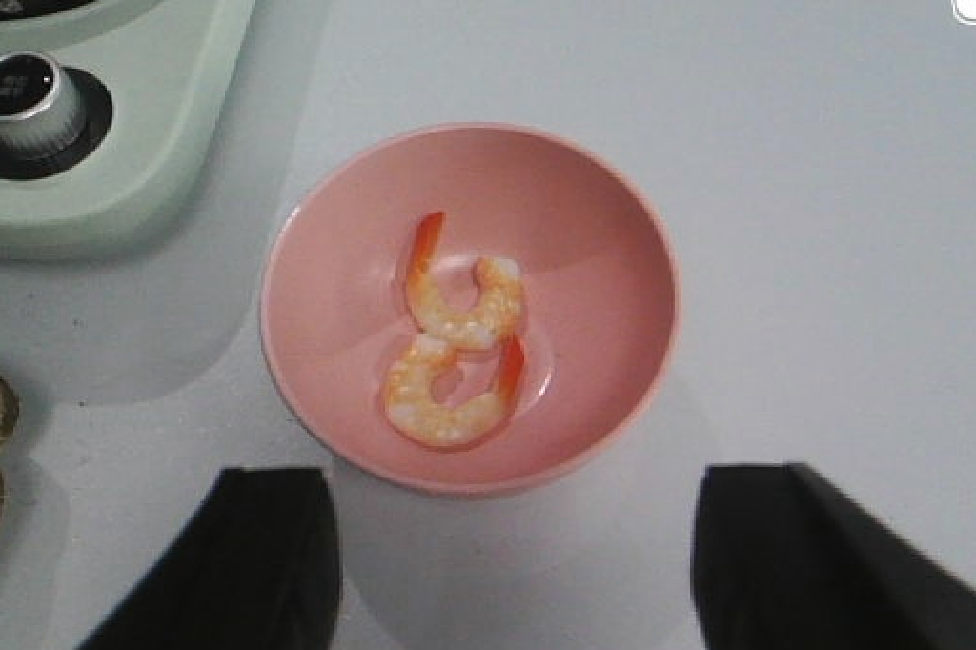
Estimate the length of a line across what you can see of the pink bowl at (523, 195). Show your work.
Physical size ≈ 13.3 cm
Edges: (262, 308), (677, 308)
Size in the image = 677 - 262 = 415 px
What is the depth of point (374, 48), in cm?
43.6
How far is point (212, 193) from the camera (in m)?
0.396
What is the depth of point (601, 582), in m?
0.316
